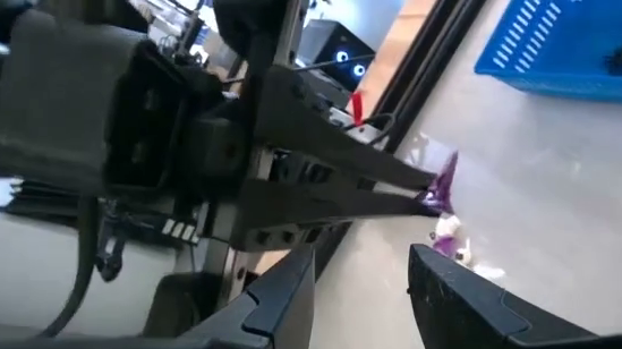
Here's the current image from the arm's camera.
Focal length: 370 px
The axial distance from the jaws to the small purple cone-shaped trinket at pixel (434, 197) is 3.4 centimeters.
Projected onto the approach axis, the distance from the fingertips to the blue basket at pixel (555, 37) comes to 28.0 centimeters.
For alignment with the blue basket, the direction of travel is right.
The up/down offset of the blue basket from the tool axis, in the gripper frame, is 7.9 centimeters up.
